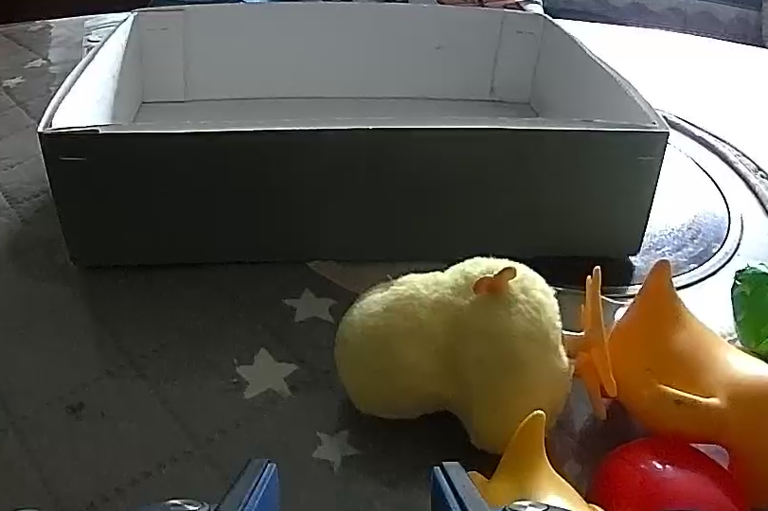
**To reach the open grey box at column 352, row 201, which vertical direction in the picture must the yellow plush chick travel?**
up

**To bring the open grey box at column 352, row 201 to the large orange rubber toy, is the motion to the right or to the left in the image?**
right

**is a 12cm opening between the fingers too small for the yellow plush chick? Return a boolean.**
false

**Locate the large orange rubber toy first; is the yellow plush chick on its left or right side in the image?**
left

**To reach the large orange rubber toy, which vertical direction in the picture must the open grey box at column 352, row 201 travel?**
down

**The large orange rubber toy is fixed in place. Closer to the camera or farther from it: which way does the open grey box at column 352, row 201 have to go to reach it?**
closer

